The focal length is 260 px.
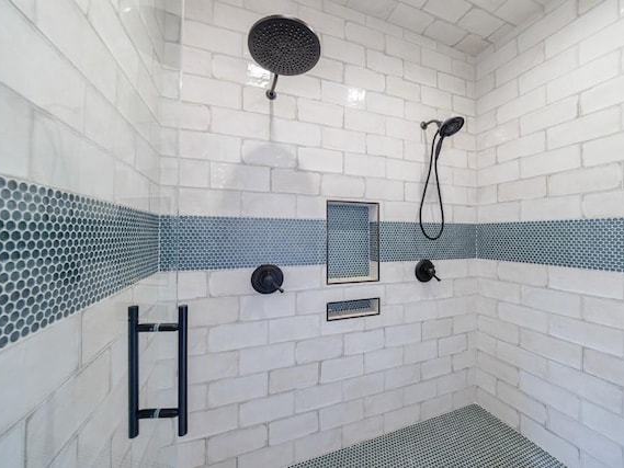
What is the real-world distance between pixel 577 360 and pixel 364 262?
3.89 ft

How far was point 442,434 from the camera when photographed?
156cm

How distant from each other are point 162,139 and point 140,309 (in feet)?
2.31

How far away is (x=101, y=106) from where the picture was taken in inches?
26.7

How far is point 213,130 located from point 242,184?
0.93 ft

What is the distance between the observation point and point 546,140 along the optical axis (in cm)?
143

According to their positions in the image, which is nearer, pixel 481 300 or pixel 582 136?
pixel 582 136

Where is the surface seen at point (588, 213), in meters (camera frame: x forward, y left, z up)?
(1.25, -1.40, 0.11)

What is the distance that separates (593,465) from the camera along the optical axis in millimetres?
1213

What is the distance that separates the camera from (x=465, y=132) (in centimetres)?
182

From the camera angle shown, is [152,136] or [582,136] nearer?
[152,136]

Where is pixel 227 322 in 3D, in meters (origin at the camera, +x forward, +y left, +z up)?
(1.29, 0.41, -0.43)

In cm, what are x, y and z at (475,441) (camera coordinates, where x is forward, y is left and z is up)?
(149, -96, -122)

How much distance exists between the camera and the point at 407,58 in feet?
5.41

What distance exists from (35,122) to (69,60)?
0.19m

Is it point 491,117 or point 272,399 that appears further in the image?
point 491,117

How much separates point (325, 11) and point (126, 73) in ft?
3.90

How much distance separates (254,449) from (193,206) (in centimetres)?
124

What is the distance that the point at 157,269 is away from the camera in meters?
1.13

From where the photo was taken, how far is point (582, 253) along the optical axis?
1275 mm

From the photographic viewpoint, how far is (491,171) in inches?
68.5

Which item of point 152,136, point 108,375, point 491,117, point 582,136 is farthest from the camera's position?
point 491,117

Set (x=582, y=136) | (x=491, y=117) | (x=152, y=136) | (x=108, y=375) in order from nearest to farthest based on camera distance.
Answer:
(x=108, y=375), (x=152, y=136), (x=582, y=136), (x=491, y=117)
